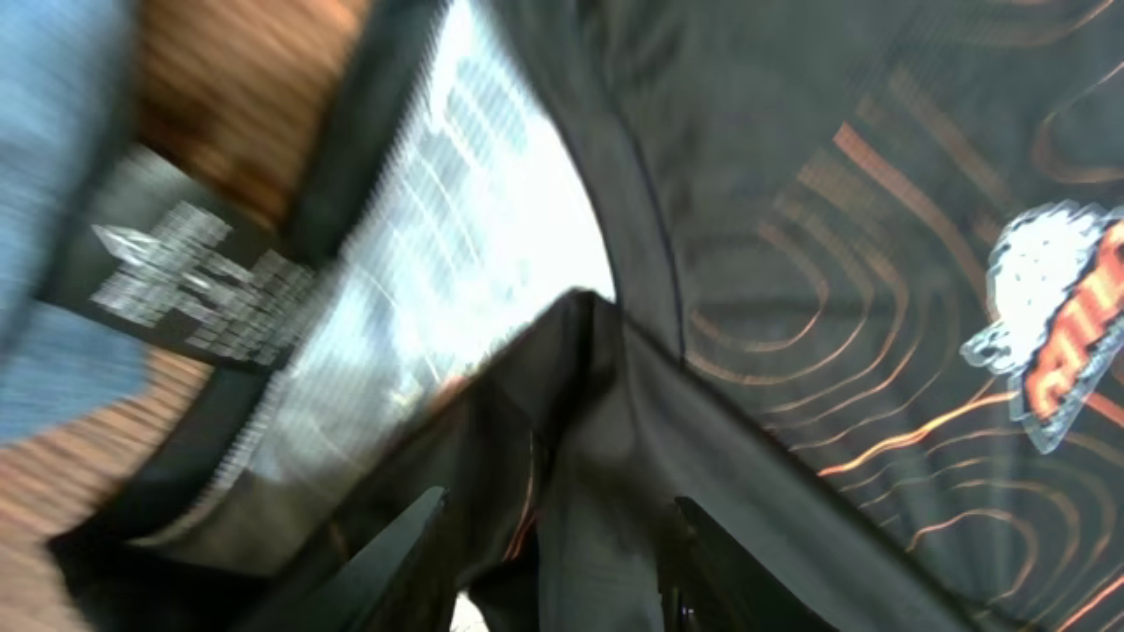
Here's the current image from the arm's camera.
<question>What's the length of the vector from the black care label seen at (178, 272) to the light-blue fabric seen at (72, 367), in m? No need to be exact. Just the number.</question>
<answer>0.02</answer>
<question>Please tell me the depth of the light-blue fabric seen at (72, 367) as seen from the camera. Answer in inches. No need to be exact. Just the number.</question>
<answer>4</answer>
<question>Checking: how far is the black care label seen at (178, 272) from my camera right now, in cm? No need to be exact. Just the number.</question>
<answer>10</answer>
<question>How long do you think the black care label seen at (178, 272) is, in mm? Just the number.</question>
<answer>43</answer>
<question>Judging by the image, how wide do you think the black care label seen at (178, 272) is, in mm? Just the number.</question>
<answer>27</answer>
